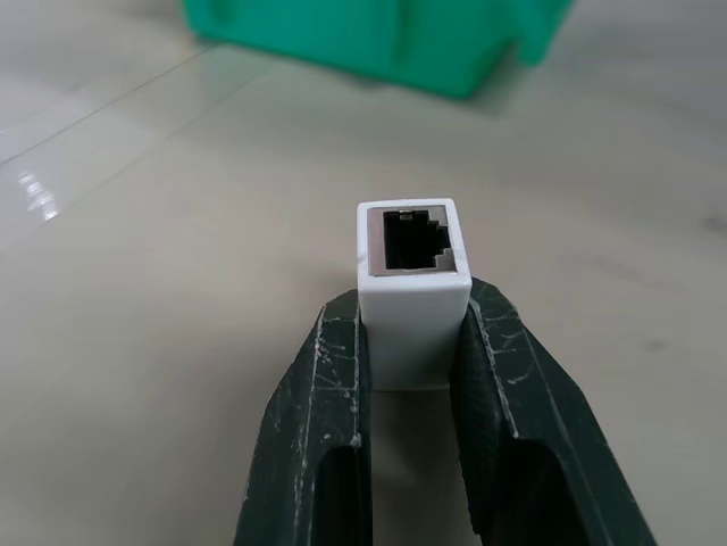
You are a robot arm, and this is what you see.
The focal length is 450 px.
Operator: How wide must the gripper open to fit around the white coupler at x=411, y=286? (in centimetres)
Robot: ~1.8 cm
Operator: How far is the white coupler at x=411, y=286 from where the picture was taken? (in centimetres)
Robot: ~7.2 cm
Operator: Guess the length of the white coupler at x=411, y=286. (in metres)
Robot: ~0.037 m
